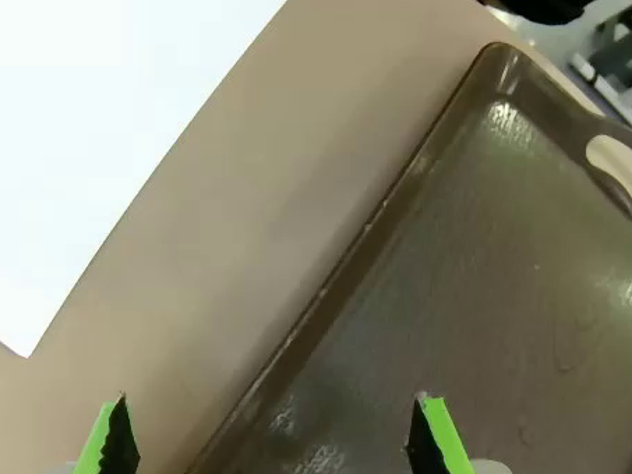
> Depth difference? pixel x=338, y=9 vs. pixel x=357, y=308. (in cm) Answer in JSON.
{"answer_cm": 4.9}
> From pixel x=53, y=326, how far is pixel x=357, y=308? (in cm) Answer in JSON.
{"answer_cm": 15.6}
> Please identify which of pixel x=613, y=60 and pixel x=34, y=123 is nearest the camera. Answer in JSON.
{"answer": "pixel x=34, y=123"}
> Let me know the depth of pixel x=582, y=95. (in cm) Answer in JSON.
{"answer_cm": 33.3}
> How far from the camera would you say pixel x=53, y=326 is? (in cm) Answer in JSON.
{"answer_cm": 22.5}
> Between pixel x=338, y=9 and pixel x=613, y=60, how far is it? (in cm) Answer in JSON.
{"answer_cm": 170.7}
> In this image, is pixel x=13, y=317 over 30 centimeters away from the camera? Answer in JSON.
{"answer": false}
